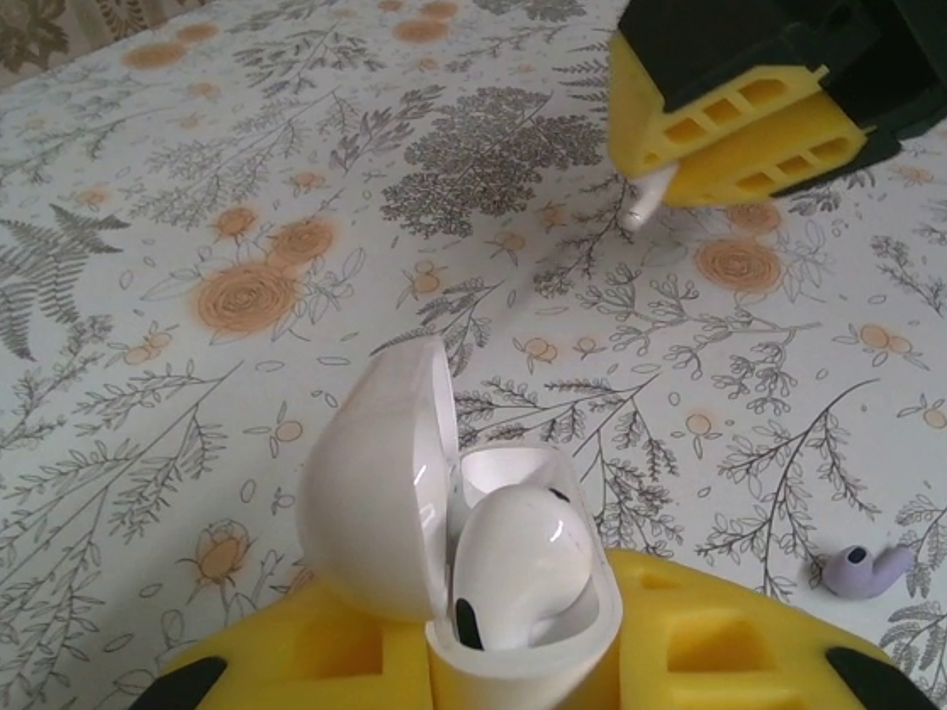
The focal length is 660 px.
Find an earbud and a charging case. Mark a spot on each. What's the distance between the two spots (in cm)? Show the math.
Earbud: at (525, 557), depth: about 6.8 cm
Charging case: at (389, 493), depth: about 6.0 cm
Offset in the image plane: about 1.5 cm
Depth offset = 6.8 - 6.0 = 0.8 cm
Distance = sqrt(offset in the image plane^2 + depth offset^2) = sqrt(1.5^2 + 0.8^2) = 1.7 cm
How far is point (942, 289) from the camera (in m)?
0.294
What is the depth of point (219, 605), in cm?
19.5
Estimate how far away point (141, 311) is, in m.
0.279
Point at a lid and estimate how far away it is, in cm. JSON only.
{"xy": [384, 456], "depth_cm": 6.3}
